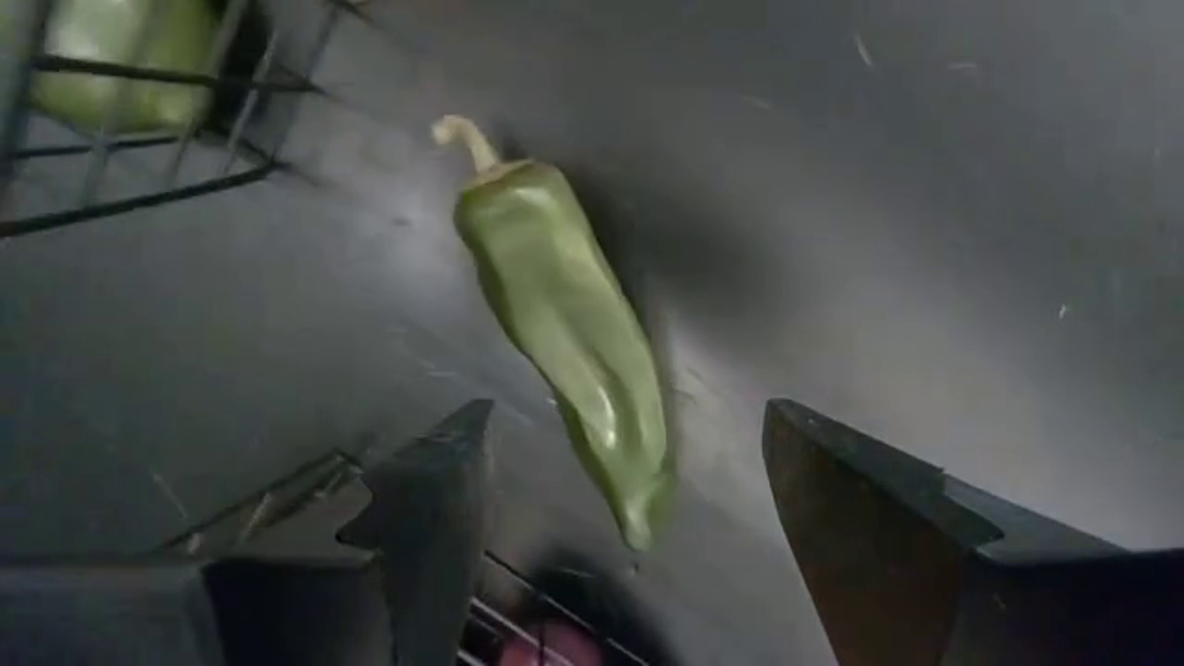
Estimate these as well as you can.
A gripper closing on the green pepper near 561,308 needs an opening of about 1.4 in.
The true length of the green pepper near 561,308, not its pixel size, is 5.7 in.
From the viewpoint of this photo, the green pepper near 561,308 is 7.0 in away.
